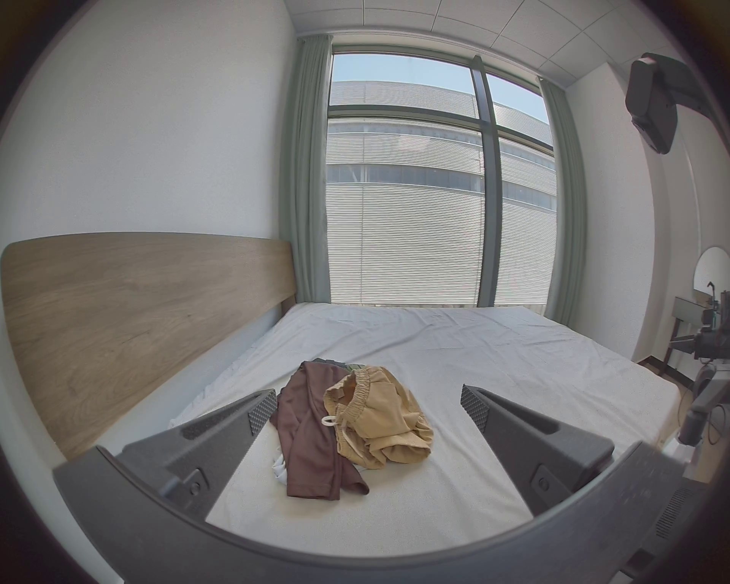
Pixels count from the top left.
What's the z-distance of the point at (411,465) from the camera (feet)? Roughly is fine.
1 ft
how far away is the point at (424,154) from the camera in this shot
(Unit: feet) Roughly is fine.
5 ft
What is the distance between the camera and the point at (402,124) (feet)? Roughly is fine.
4 ft
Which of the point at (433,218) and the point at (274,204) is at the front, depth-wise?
the point at (274,204)
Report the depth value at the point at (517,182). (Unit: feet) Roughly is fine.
4 ft
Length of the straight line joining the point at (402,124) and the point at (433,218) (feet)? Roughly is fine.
3 ft
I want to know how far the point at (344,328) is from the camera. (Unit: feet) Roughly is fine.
3 ft
